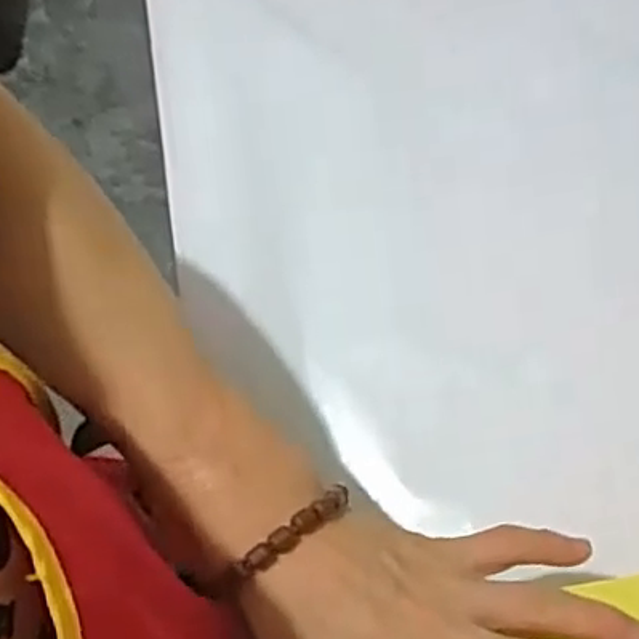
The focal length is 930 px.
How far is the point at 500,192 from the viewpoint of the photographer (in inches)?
21.68

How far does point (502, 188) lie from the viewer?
551mm

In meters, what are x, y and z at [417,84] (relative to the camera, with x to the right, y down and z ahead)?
(0.060, -0.133, 0.567)

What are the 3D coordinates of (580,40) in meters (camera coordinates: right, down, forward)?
(0.147, -0.153, 0.534)

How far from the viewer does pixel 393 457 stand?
0.531m

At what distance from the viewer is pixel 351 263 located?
571 mm

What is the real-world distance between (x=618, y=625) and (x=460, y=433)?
213 millimetres

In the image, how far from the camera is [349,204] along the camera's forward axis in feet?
1.886

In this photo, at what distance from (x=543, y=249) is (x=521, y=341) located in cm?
5.5

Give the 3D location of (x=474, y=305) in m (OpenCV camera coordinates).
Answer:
(0.091, -0.008, 0.543)

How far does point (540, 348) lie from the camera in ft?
1.708

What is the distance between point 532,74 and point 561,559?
29.9cm

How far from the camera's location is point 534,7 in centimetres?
54.4

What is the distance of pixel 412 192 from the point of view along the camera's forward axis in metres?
0.562

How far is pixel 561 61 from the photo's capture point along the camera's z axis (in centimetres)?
53.5
